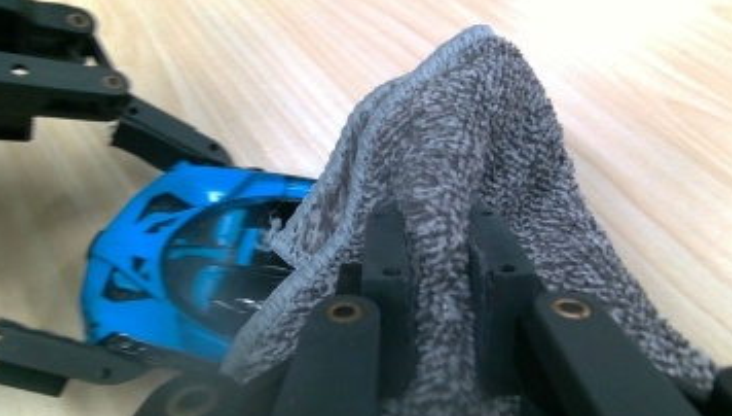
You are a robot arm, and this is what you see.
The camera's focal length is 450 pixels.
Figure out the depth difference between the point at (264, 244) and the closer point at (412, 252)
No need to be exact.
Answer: roughly 6 centimetres
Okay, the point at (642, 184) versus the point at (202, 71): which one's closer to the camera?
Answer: the point at (642, 184)
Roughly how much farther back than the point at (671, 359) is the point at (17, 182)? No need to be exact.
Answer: roughly 12 centimetres
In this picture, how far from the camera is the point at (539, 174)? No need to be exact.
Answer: roughly 9 centimetres
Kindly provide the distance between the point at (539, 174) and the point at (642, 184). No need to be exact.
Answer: roughly 9 centimetres
